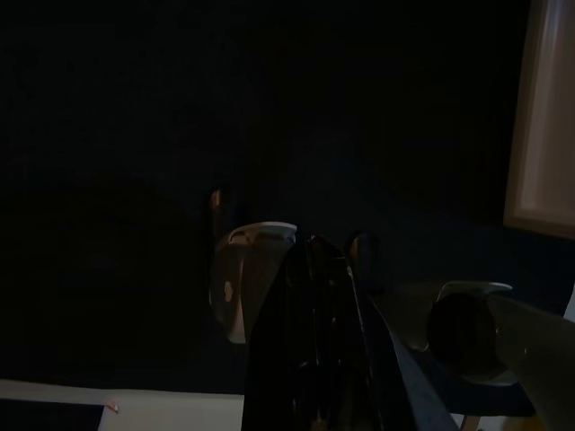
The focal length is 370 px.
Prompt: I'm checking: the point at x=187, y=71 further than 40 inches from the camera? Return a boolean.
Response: false

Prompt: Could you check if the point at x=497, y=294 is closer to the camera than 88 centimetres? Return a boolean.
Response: true

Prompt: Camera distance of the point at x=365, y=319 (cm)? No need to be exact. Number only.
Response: 7

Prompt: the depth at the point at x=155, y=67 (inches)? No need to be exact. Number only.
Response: 23

